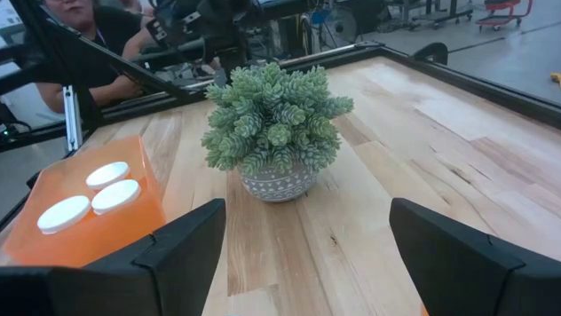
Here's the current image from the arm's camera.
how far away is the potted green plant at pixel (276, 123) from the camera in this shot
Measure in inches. The depth is 10.5in.
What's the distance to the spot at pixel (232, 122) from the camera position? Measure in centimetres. The depth is 27.8cm.
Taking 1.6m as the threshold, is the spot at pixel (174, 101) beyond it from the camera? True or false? False
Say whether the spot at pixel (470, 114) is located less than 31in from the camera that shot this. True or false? True
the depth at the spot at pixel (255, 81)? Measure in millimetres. The spot at pixel (255, 81) sits about 271mm away.
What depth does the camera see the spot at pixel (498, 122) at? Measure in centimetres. Close to 37.2cm.
